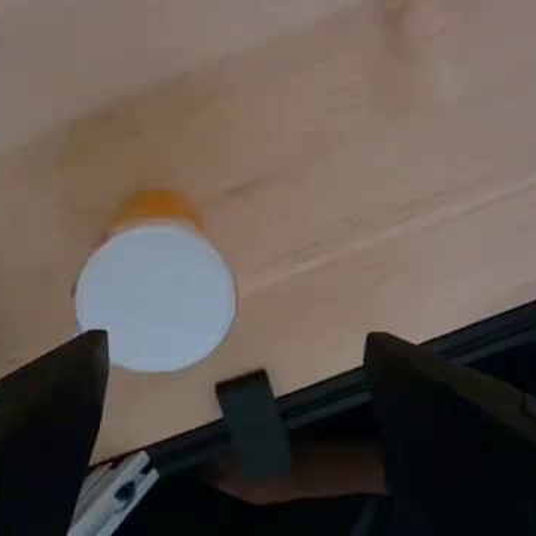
left shift needed to align gripper with the black frame rail at pixel <493, 335>?
=> No
Would the gripper have to move left or right to meet the medicine bottle at pixel <155, 295>? Reply in plain English.
=> Compared with the jaws, the medicine bottle at pixel <155, 295> is off to the left.
if the hand moves 0.05 m straight ahead, does it still fall short of the black frame rail at pixel <493, 335>
=> Yes
Suppose you drive the end effector forward by 0.06 m. Would you still come up short of the medicine bottle at pixel <155, 295>?
=> No
